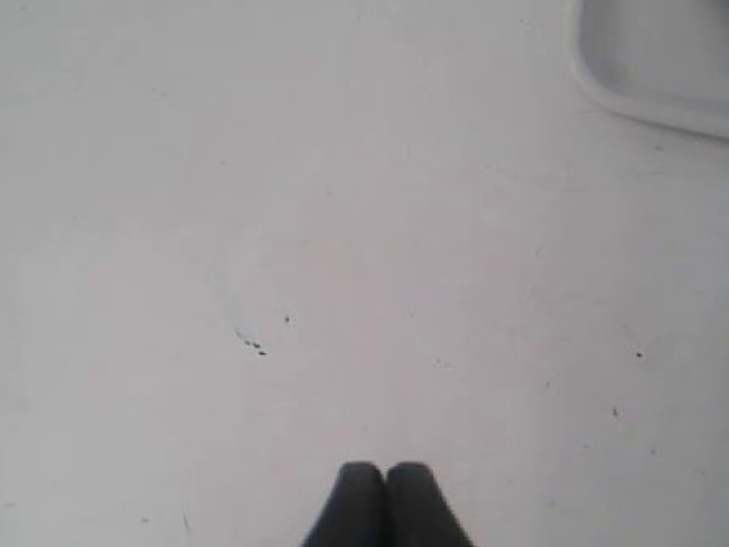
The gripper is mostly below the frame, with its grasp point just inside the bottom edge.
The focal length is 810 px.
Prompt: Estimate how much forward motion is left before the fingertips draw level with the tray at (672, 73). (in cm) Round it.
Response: It's 25 centimetres.

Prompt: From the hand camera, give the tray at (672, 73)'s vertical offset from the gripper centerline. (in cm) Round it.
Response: You need 4 centimetres up.

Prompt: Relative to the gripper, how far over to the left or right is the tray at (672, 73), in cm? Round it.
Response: Roughly 12 centimetres to the right.

